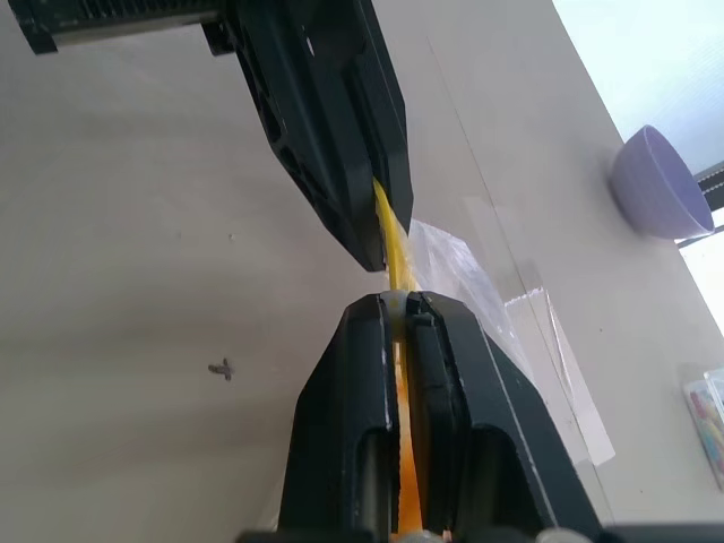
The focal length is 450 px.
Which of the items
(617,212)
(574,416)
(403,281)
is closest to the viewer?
(403,281)

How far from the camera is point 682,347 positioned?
1.510 ft

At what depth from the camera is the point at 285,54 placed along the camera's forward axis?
0.337ft

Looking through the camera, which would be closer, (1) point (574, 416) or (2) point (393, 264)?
(2) point (393, 264)

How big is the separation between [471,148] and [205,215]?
0.795ft

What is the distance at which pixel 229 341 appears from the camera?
0.533 feet

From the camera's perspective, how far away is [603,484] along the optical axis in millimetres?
273

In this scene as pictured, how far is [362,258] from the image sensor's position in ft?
0.432

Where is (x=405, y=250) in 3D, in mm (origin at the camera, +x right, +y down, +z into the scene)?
(12, -5, 111)

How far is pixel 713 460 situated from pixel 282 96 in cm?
46.9

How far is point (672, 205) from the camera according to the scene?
0.459m

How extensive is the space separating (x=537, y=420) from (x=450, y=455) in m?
0.013

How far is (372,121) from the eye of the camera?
4.41 inches

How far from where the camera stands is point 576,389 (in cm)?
30.1

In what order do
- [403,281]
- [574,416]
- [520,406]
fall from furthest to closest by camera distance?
[574,416]
[403,281]
[520,406]

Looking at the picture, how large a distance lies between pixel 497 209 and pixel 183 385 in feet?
0.873

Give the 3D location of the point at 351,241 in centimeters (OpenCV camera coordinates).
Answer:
(-0.1, -0.8, 12.5)

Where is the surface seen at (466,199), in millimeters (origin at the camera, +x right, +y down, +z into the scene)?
(78, -50, 317)

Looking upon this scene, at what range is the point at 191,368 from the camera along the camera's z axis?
5.92 inches

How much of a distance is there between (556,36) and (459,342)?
758 millimetres

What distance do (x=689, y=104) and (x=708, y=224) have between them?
395 millimetres

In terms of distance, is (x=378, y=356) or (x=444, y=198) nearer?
(x=378, y=356)

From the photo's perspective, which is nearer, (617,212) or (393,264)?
(393,264)
